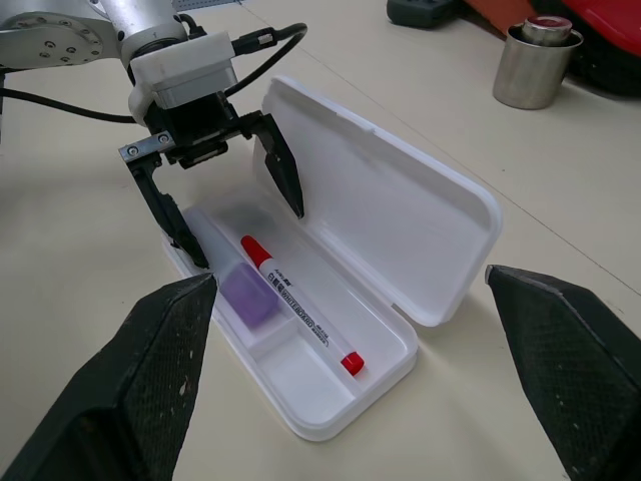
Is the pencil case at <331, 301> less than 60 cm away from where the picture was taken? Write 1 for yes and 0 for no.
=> 1
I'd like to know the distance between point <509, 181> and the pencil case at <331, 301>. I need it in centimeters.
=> 21.7 cm
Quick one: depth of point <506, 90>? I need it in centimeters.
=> 44.5 cm
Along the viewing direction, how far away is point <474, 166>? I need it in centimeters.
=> 38.0 cm
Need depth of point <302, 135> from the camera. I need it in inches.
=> 11.4 in
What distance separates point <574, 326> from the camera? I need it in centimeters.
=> 6.8 cm
